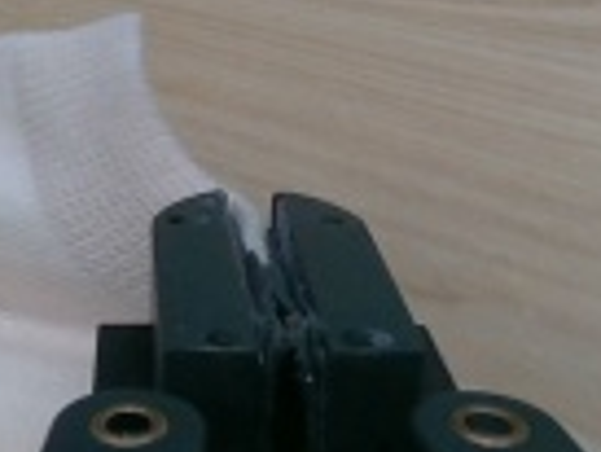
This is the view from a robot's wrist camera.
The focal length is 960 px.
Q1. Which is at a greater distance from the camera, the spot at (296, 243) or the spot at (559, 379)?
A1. The spot at (559, 379).

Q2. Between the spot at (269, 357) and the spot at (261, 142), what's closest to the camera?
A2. The spot at (269, 357).

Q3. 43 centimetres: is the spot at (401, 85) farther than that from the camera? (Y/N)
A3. N.

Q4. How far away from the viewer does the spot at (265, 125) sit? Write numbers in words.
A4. Twenty-two centimetres.

